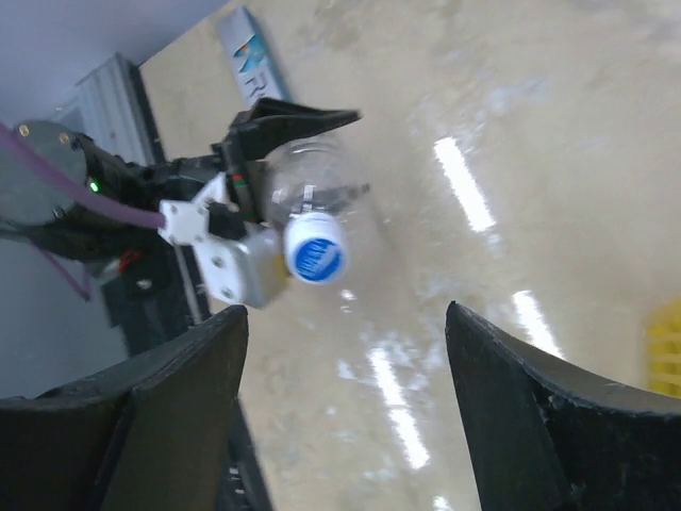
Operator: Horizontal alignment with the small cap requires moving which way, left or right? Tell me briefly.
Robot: Relative to the end effector, the small cap falls on the left.
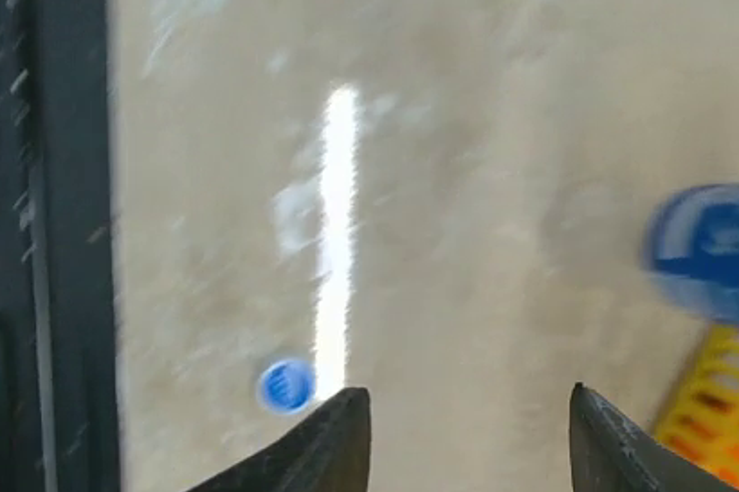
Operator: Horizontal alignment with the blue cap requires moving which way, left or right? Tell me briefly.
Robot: Relative to the end effector, the blue cap falls on the left.
